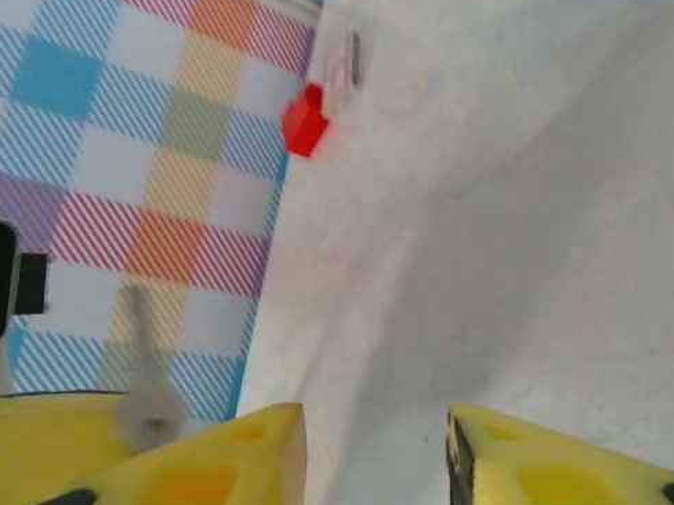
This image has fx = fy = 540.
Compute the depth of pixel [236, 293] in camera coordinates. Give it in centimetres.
77.6

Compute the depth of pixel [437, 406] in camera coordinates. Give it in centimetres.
37.1

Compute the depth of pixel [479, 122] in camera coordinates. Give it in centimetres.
39.5

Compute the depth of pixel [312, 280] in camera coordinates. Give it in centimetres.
58.9

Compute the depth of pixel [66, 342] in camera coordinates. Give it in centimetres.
67.7

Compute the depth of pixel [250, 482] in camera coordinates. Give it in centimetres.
6.8

